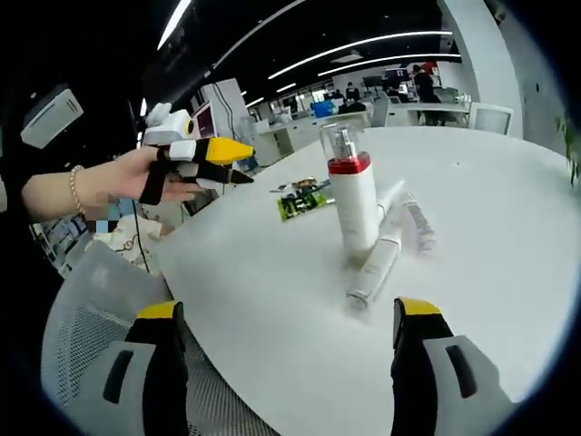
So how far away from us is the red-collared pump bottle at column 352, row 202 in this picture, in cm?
Looks like 18.5 cm.
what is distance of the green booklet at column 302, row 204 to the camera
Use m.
0.409 m, roughly.
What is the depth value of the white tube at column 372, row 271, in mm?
Its depth is about 178 mm.
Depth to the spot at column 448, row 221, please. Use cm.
I'd estimate 21.6 cm.
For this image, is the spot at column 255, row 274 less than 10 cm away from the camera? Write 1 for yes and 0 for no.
0
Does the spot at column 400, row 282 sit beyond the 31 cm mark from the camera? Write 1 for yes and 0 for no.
0
